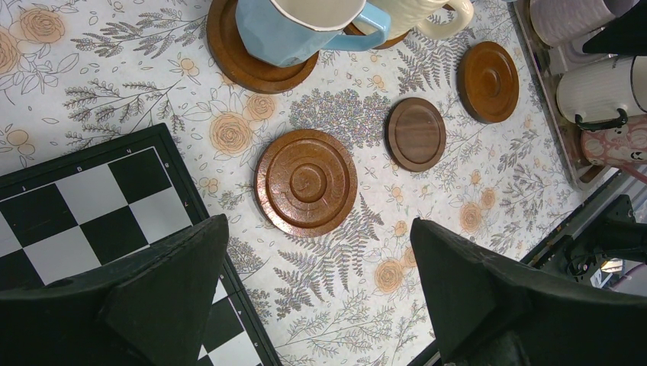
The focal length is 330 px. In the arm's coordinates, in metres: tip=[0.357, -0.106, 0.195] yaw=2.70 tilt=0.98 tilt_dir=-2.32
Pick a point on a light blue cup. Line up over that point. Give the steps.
Light blue cup: at (288, 28)
Going straight down, the gripper lands at: (244, 213)
Offset right in the picture ≈ 0.007 m
Offset up in the picture ≈ 0.128 m
Picture right, in the arm's axes = (cos(yaw), sin(yaw)) = (cos(2.70), sin(2.70)) = (-0.904, 0.427)
Picture up, in the arm's axes = (-sin(yaw), cos(yaw)) = (-0.427, -0.904)
Move = offset right × picture right + offset up × picture up = 0.007 × (-0.904, 0.427) + 0.128 × (-0.427, -0.904) = (-0.061, -0.113) m
New position = tip + move = (0.357, -0.106) + (-0.061, -0.113) = (0.296, -0.219) m
Distance to move = √((-0.061)² + (-0.113)²) = 0.128 m
Already lined up (within 0.02 m)? 0.128 ≥ 0.02, so no
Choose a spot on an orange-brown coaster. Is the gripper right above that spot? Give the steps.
Orange-brown coaster: at (488, 79)
Going straight down, the gripper lands at: (244, 213)
Offset right in the picture ≈ 0.323 m
Offset up in the picture ≈ 0.177 m
Picture right, in the arm's axes = (cos(yaw), sin(yaw)) = (cos(2.70), sin(2.70)) = (-0.904, 0.427)
Picture up, in the arm's axes = (-sin(yaw), cos(yaw)) = (-0.427, -0.904)
Move = offset right × picture right + offset up × picture up = 0.323 × (-0.904, 0.427) + 0.177 × (-0.427, -0.904) = (-0.368, -0.022) m
New position = tip + move = (0.357, -0.106) + (-0.368, -0.022) = (-0.011, -0.128) m
Distance to move = √((-0.368)² + (-0.022)²) = 0.369 m
Lined up (within 0.02 m)? 0.369 ≥ 0.02, so no
